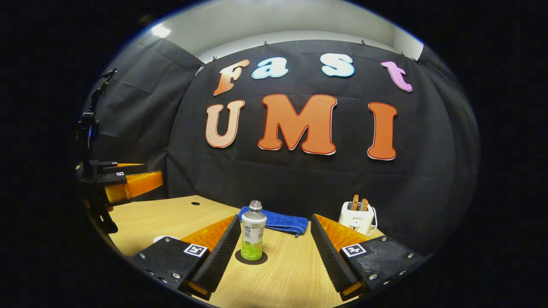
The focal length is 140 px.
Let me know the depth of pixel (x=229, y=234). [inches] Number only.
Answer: 3.9
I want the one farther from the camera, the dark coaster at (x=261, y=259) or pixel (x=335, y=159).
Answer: pixel (x=335, y=159)
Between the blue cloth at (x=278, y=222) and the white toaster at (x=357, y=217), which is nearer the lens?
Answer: white toaster
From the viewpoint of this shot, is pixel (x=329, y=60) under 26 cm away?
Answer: No
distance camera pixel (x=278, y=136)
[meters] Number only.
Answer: 0.620
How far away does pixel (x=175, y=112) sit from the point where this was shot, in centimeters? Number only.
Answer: 85.7
